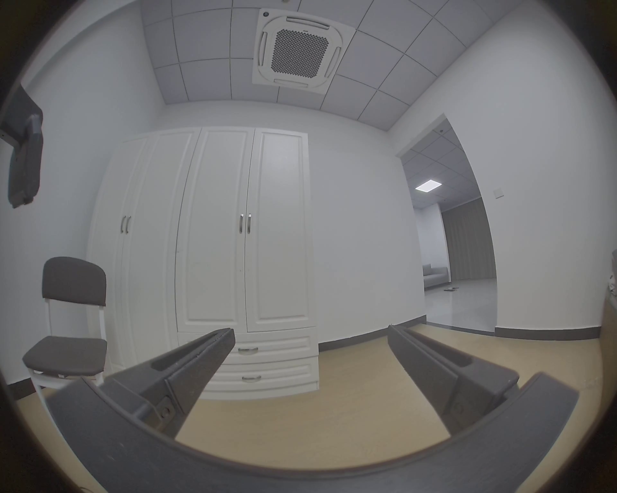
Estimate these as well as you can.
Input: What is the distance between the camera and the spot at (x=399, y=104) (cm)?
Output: The range from the camera to the spot at (x=399, y=104) is 177.3 cm.
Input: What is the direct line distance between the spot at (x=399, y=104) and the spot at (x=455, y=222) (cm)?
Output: The actual distance between the spot at (x=399, y=104) and the spot at (x=455, y=222) is close to 537.0 cm.
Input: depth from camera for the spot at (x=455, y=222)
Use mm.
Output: The camera sees the spot at (x=455, y=222) at a depth of 4950 mm.
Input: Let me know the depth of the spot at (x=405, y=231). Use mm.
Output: The distance from the camera to the spot at (x=405, y=231) is 1968 mm.
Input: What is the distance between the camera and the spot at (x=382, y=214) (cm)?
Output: The estimated depth of the spot at (x=382, y=214) from the camera is 189.3 cm.
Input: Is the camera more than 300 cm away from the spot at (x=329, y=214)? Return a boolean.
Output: false
